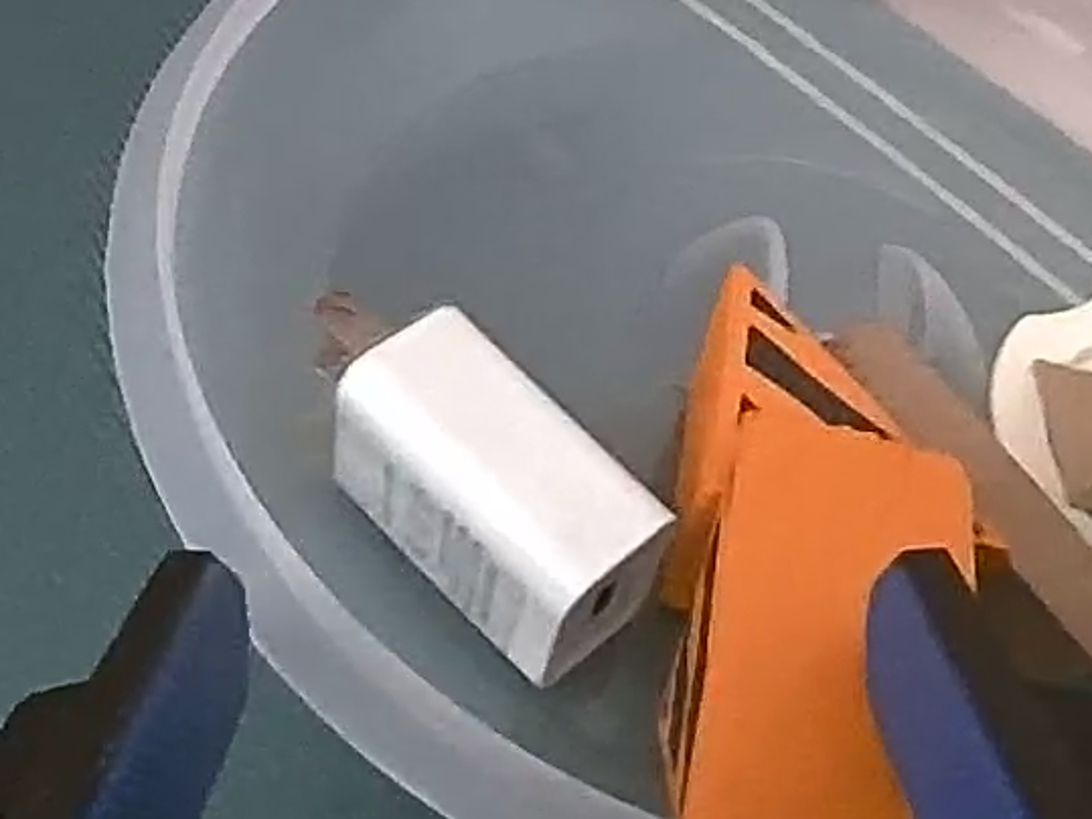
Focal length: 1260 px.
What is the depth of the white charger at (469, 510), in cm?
16.2
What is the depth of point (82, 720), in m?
0.083
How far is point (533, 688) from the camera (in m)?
0.157
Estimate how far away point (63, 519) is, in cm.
16.6
